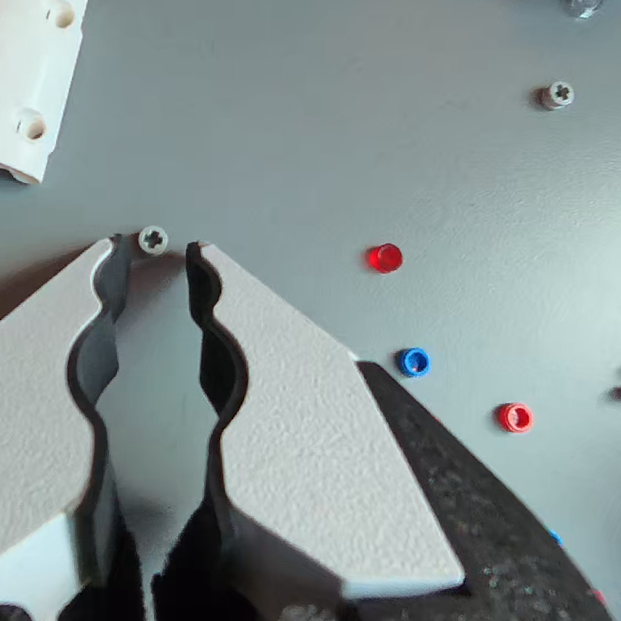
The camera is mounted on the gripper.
From the camera's point of view, is the surface at (433, 494) or the surface at (187, 331) farther away? Return JSON. Answer: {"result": "surface at (187, 331)"}
Out of the surface at (346, 74) and the surface at (100, 269), which one is the farther away? Return JSON. Answer: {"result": "surface at (346, 74)"}
How far from the camera would you say the surface at (532, 471) is in centimeters? Return JSON. Answer: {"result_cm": 17.7}
I need to know: is the surface at (133, 476) nearer the camera than the surface at (367, 617) is? Return JSON. Answer: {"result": false}
